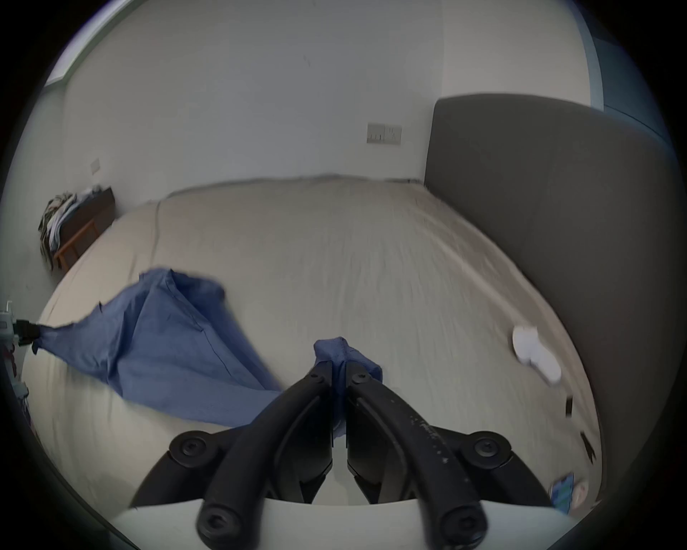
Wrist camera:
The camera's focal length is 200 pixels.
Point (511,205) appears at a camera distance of 426mm.
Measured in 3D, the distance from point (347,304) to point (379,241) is 225mm.
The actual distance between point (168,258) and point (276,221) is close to 343mm.
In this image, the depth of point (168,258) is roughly 428mm.
